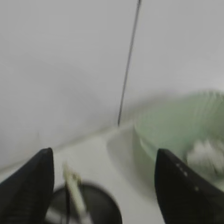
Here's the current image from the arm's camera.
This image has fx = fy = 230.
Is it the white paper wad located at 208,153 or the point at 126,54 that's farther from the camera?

white paper wad located at 208,153

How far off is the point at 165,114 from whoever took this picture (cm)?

39.3

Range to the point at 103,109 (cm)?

39.5

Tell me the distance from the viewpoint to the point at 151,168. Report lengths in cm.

32.3

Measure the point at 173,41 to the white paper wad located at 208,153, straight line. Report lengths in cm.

19.4

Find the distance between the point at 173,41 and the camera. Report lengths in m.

0.380

